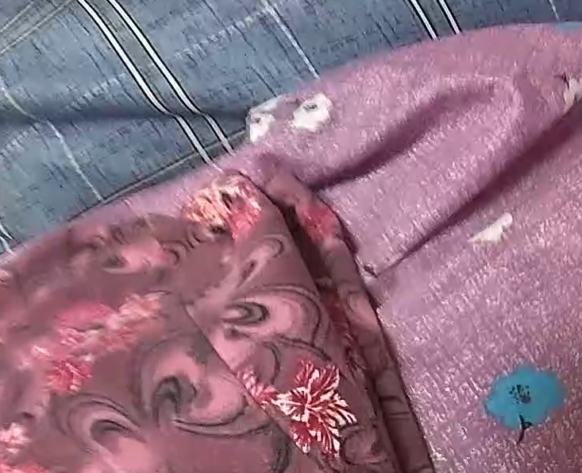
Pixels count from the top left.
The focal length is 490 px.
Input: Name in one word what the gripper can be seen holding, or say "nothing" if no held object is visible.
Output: Nothing
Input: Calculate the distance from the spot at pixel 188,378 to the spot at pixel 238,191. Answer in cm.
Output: Approx. 10 cm.
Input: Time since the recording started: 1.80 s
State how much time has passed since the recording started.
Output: 1.80 s have passed since the recording started.
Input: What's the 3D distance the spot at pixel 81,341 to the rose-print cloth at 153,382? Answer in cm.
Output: Approx. 5 cm.
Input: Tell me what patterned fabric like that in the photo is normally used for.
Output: Making clothes or bedding
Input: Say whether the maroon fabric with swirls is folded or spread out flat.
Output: The maroon fabric is folded.
